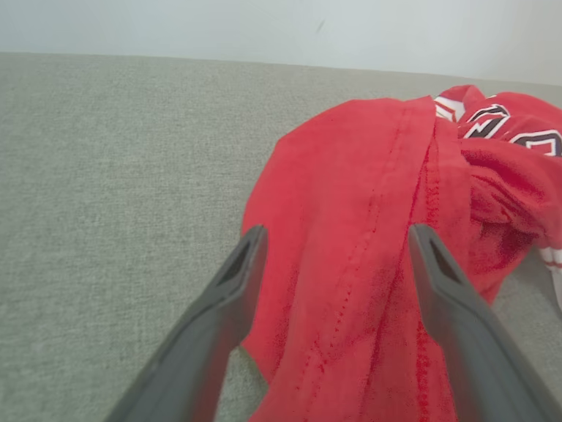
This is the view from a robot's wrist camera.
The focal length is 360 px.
Give an estimate of the distance between the surface at (258, 145) and the red cloth at (363, 189). I need it in cm.
=> 10.9 centimeters
Depth to the surface at (545, 66), please. I need it in cm.
=> It's roughly 63.4 centimeters from the lens.
More than 6.8 centimeters between the camera and the red cloth at (363, 189)? Reply YES or NO.
=> YES
Is the surface at (288, 13) more than 20 centimeters from where the picture was taken? Reply YES or NO.
=> YES
Please report how much more distance separates the camera from the surface at (258, 145) than from the surface at (222, 317). I need it in cm.
=> Estimated 16.5 centimeters.
Looking at this photo, would you say the surface at (474, 151) is nearer to the camera than the surface at (270, 143)? Reply YES or NO.
=> YES
Depth of the surface at (152, 393) from the viewer (cm)?
=> Close to 6.3 centimeters.
